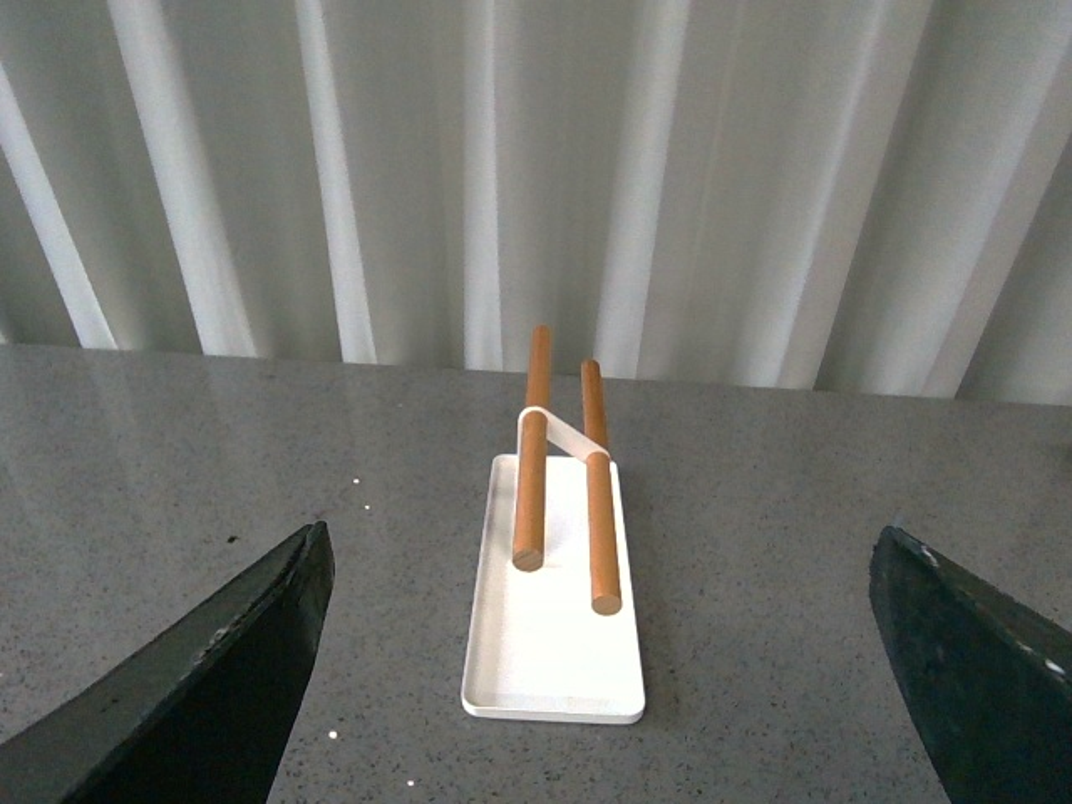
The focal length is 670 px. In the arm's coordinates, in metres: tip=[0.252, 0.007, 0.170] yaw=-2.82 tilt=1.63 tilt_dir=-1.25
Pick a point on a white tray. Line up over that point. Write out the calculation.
White tray: pixel (545, 660)
Where the gripper would land: below the image
Gap right in the image: about 0.004 m
Gap up in the image: about 0.213 m
Image right, in the arm's axes = (cos(yaw), sin(yaw)) = (cos(-2.82), sin(-2.82)) = (-0.949, -0.316)
Image up, in the arm's axes = (-sin(yaw), cos(yaw)) = (0.316, -0.949)
Move = gap right * image right + gap up * image up = 0.004 * (-0.949, -0.316) + 0.213 * (0.316, -0.949) = (0.064, -0.203) m
Target = tip + move = (0.252, 0.007) + (0.064, -0.203) = (0.316, -0.196) m
Length of the move = sqrt(0.064^2 + (-0.203)^2) = 0.213 m
Already lined up (within 0.02 m)? 0.213 >= 0.02, so no
